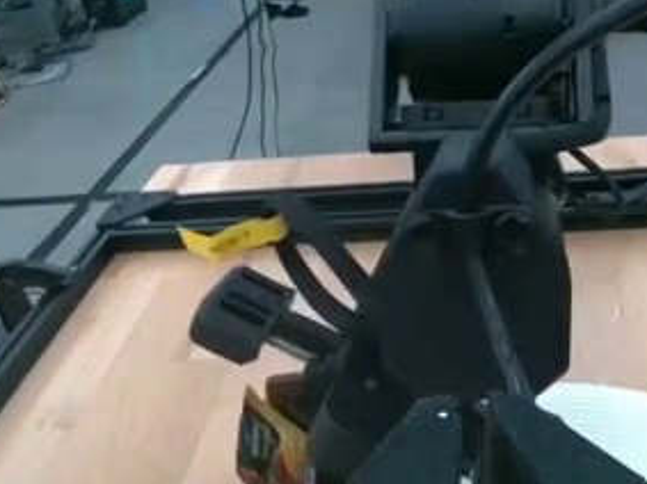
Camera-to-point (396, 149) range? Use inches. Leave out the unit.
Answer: 10.1
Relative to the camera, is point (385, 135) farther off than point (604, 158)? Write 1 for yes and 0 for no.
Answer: 0
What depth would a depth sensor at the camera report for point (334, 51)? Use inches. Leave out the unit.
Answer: 151.5
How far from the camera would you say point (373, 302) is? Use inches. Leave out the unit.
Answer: 8.8
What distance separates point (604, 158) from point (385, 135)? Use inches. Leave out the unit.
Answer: 19.9
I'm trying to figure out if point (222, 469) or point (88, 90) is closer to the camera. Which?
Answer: point (222, 469)
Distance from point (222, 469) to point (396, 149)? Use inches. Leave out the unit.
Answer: 10.7
